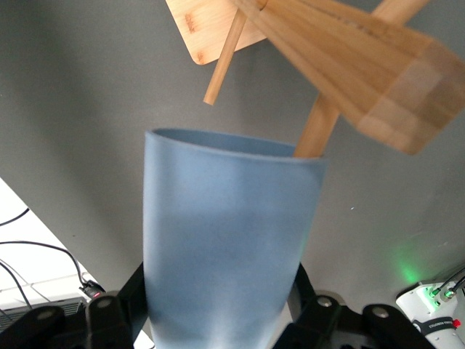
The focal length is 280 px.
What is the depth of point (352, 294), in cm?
98.5
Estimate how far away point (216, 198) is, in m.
0.091
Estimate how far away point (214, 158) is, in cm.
8.6
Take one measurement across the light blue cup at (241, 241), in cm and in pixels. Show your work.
Actual size: about 6.6 cm
Edge pixels: (143, 238), (304, 243)
Apparent size = sqrt((304 - 143)^2 + (243 - 238)^2) = 161 px
